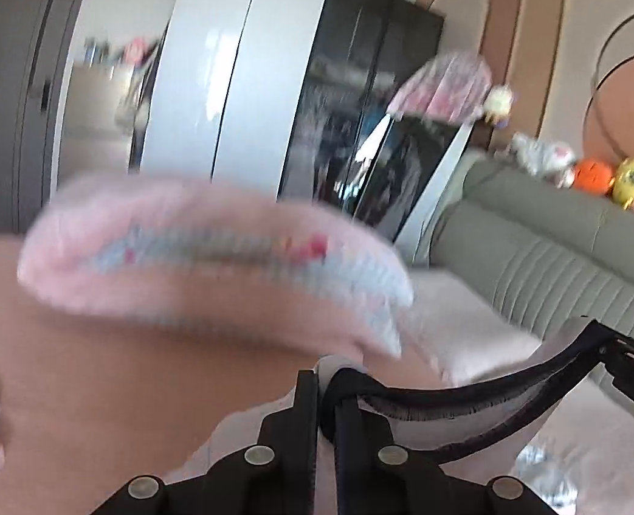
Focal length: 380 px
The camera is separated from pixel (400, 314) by 1.175 meters.
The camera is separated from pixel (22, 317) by 0.688 meters.
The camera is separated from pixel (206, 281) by 0.758 meters.
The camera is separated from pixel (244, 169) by 1.968 meters.
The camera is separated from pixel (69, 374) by 0.590 meters.
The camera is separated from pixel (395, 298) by 0.946 meters.
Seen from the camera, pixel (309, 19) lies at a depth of 1.735 meters.
